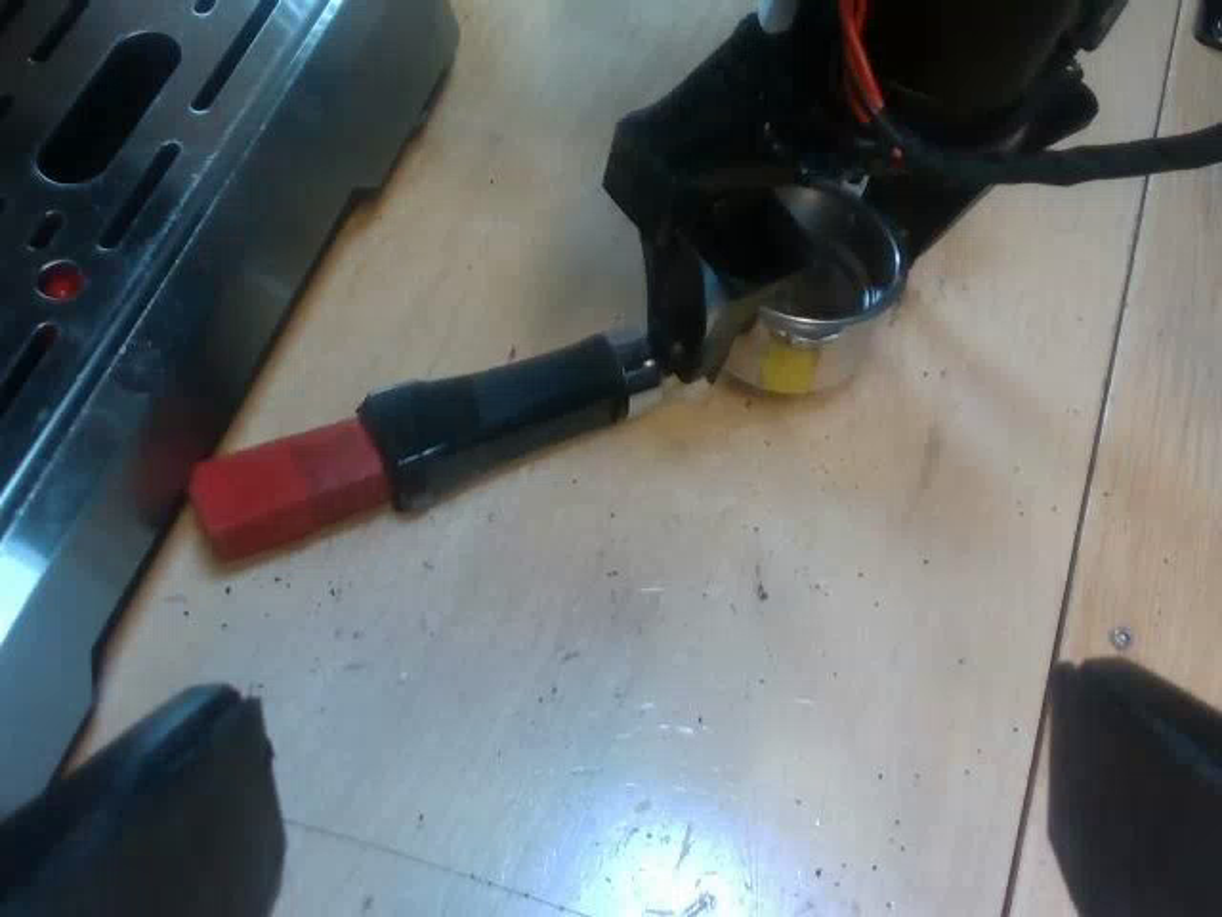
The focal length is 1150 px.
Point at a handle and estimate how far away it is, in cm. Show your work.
Position in the image: (443, 430)
Opposite edges: (384, 456), (645, 348)
Span in the image = sqrt((645 - 384)^2 + (456 - 348)^2) = 282 px
Actual span ≈ 7.8 cm
Distance from the camera = focal length * actual span / span in the image = 1150 * 7.8 / 282 = 31.8 cm
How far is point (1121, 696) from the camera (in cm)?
10.5
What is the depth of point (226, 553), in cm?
30.2
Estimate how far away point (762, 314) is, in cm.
30.7
